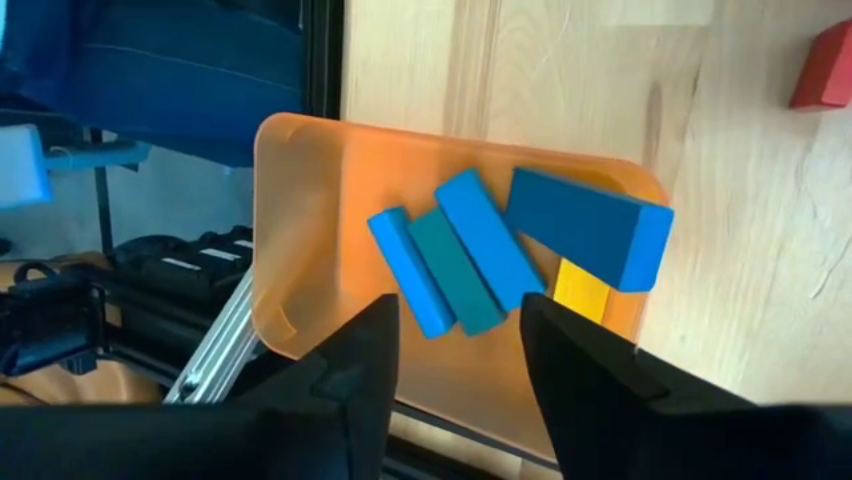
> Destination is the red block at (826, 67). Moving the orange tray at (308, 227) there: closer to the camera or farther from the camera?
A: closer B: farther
A: closer
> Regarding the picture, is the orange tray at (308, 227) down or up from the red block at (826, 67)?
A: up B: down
B: down
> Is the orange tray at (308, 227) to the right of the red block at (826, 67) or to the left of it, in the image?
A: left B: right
A: left
